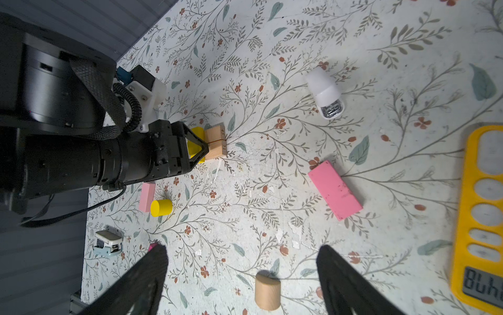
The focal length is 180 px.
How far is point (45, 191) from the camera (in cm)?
14.2
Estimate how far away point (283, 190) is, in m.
0.249
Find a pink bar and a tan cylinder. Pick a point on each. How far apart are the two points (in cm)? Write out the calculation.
Pink bar: at (344, 206), depth ~ 19.5 cm
Tan cylinder: at (268, 287), depth ~ 22.8 cm
Gap across the image ~ 13.4 cm
Depth gap = 22.8 - 19.5 = 3.3 cm
Straight-line distance = sqrt(gap across the image**2 + depth gap**2) = sqrt(13.4**2 + 3.3**2) = 13.8 cm
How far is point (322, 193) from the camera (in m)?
0.209
